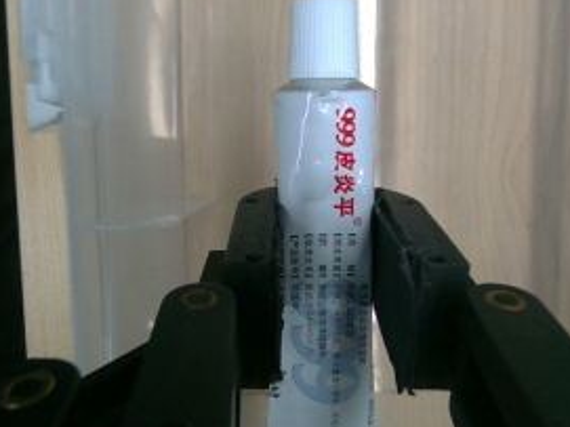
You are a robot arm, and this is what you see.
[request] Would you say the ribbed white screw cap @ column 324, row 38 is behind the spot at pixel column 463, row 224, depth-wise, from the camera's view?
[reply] No.
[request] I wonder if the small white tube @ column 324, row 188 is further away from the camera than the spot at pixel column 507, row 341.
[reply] Yes.
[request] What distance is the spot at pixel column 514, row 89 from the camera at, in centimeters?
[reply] 20.4cm.
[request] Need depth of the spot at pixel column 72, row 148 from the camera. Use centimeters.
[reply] 20.2cm.
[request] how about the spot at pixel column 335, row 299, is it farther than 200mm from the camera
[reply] No.
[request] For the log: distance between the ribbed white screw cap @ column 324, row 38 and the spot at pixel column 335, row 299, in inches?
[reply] 2.1in.
